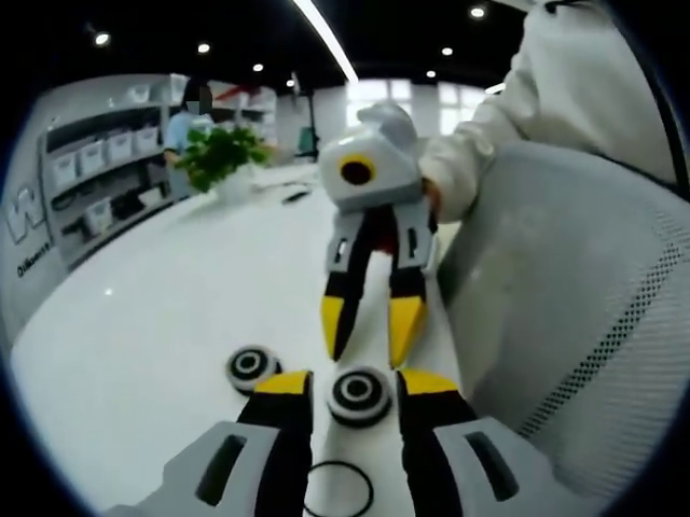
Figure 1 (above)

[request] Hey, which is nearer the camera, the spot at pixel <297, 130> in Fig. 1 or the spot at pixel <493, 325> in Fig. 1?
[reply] the spot at pixel <493, 325> in Fig. 1
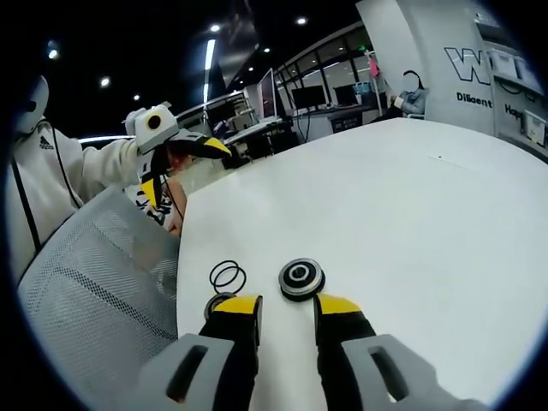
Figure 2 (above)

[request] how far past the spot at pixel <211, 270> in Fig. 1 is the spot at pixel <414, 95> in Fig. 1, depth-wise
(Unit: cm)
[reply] roughly 337.3 centimetres
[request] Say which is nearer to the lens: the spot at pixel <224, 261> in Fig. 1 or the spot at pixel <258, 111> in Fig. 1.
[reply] the spot at pixel <224, 261> in Fig. 1
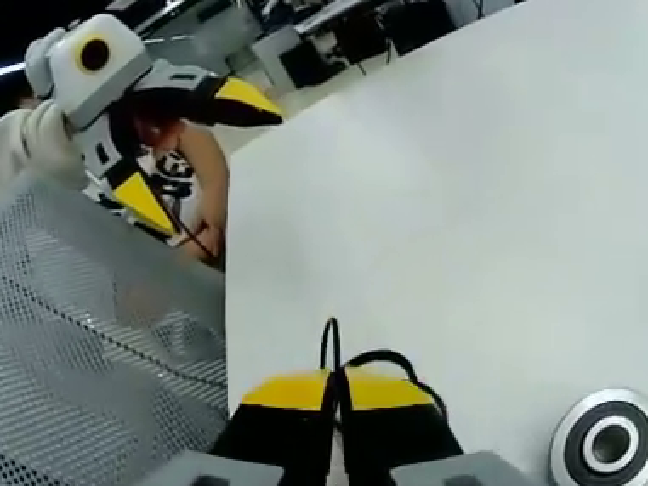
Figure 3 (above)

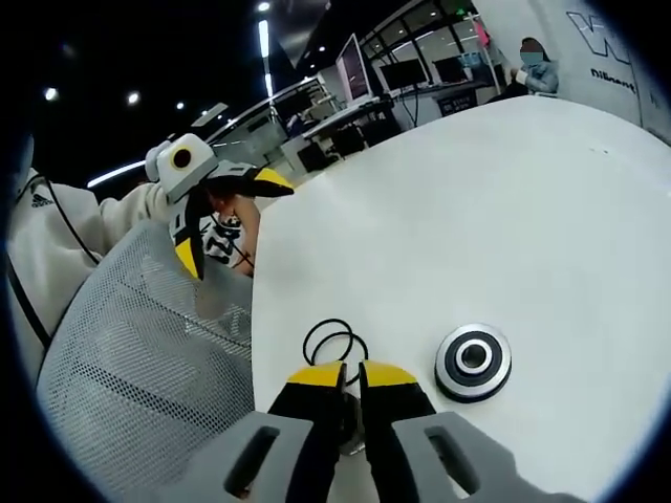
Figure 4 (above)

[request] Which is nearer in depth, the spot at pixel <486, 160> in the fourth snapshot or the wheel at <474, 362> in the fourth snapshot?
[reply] the wheel at <474, 362> in the fourth snapshot
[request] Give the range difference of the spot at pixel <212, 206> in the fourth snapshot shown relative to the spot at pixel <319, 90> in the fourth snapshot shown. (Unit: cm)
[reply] roughly -323.6 centimetres
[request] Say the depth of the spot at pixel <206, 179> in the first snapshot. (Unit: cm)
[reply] roughly 62.3 centimetres
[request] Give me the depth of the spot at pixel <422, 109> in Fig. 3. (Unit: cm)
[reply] roughly 33.0 centimetres
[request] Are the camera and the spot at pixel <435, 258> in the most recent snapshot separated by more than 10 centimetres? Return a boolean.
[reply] true
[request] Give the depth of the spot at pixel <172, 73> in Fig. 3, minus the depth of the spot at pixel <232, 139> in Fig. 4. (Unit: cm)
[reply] -375.7 centimetres
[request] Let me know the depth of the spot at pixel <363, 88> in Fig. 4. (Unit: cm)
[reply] roughly 55.8 centimetres
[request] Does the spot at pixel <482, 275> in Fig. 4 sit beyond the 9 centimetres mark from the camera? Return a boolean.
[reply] true
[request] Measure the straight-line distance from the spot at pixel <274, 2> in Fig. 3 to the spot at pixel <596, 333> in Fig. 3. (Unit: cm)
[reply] roughly 397.2 centimetres
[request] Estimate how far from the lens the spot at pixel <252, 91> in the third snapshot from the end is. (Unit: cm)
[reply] roughly 409.9 centimetres
